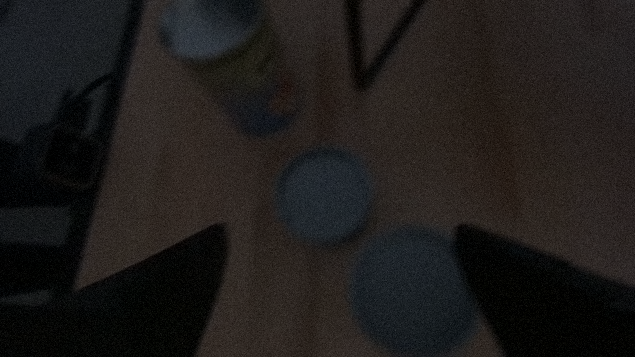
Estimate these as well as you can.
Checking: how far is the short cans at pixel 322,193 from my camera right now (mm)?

212 mm

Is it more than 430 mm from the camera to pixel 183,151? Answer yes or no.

No

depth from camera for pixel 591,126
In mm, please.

219 mm

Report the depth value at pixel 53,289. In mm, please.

254 mm

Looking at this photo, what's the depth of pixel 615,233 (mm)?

196 mm

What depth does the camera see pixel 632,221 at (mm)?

196 mm

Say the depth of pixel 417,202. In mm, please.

224 mm

